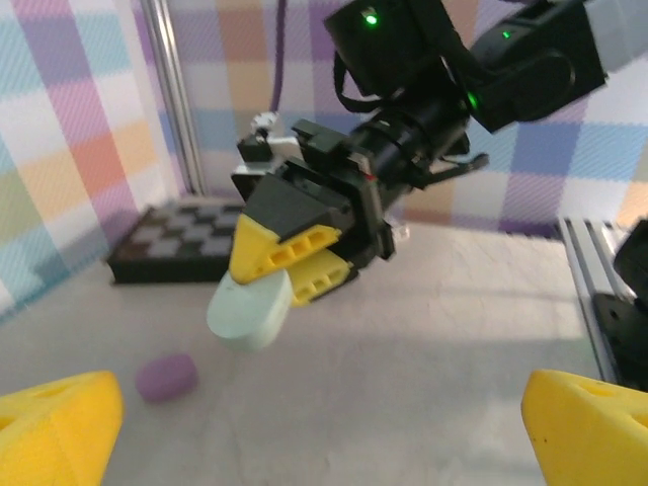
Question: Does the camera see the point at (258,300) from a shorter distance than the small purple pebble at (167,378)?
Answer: Yes.

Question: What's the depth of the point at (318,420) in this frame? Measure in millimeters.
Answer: ~378mm.

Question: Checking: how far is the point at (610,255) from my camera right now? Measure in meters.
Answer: ~0.58m.

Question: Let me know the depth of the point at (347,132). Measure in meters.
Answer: ~0.74m.

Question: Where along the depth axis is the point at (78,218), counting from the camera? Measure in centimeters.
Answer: ~65cm.

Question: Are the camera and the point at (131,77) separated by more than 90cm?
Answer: No.

